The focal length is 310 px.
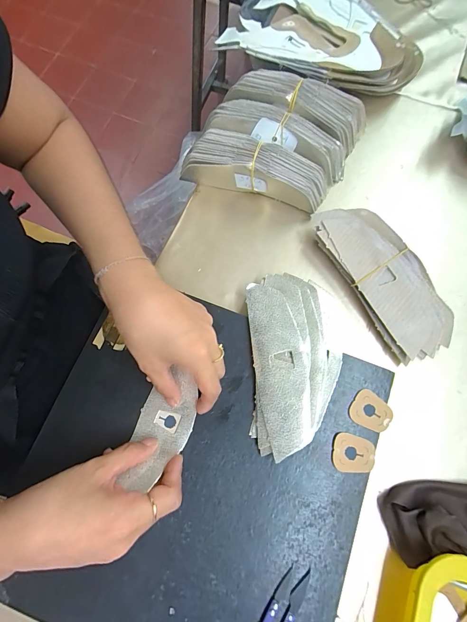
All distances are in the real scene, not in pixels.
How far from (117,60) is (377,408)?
1877mm

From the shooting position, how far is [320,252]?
37.0 cm

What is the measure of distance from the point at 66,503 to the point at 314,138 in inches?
16.54

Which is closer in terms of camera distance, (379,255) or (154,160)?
(379,255)

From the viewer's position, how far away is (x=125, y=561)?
270 millimetres

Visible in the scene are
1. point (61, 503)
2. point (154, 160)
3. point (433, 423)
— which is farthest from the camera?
point (154, 160)

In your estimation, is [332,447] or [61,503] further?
[332,447]

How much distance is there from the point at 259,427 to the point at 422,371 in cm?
19.3

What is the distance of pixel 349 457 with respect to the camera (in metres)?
0.288

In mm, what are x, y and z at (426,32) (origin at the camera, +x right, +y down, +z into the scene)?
(296, -428, 472)

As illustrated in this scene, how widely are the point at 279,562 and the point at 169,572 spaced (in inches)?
3.75

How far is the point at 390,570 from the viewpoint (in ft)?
0.938

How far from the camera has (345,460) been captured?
28.7 cm

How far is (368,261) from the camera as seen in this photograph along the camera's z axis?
338mm

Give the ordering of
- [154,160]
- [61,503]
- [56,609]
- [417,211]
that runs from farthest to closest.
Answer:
[154,160]
[417,211]
[56,609]
[61,503]

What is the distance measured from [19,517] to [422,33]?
0.757 metres

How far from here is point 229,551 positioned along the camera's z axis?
27.0 cm

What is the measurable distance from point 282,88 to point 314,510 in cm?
45.7

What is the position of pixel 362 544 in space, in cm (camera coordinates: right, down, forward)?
(12.3, 22.2, 29.2)

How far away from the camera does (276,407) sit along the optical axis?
28.6 cm

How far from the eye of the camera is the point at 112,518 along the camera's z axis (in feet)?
0.703

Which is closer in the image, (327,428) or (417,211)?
(327,428)

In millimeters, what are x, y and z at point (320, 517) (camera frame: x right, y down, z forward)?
(78, 186, 277)
